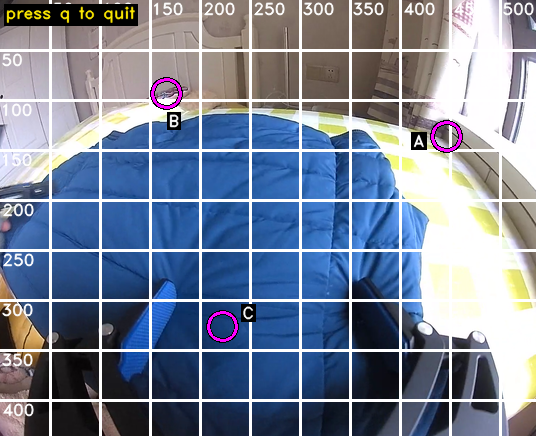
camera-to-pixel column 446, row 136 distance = 427 millimeters.
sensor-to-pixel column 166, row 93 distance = 961 millimeters.
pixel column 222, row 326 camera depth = 89 millimeters.
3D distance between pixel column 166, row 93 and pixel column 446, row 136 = 1223 millimeters.
